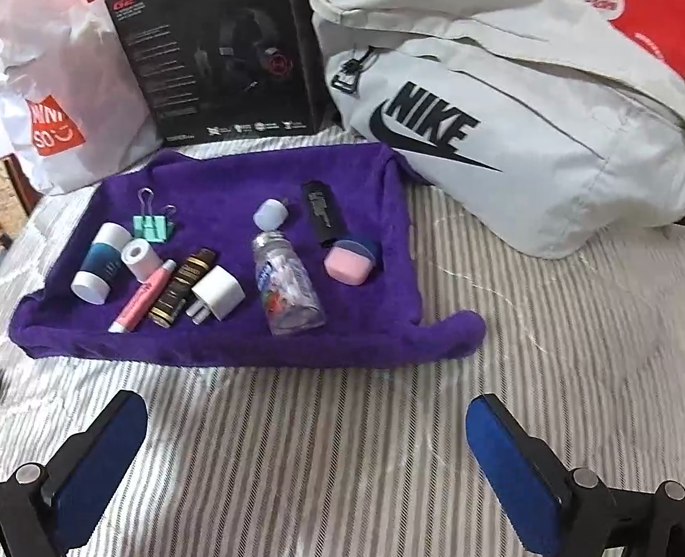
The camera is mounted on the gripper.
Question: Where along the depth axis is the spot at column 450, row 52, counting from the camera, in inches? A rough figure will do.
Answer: about 11 inches

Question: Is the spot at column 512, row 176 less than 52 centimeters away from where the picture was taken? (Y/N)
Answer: Y

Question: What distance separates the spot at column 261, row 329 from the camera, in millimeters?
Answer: about 273 millimeters

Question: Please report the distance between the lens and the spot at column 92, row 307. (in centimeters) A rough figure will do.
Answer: about 30 centimeters

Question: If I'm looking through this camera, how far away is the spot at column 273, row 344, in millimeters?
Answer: about 229 millimeters

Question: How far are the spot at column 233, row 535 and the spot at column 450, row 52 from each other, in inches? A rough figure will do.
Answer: about 16 inches

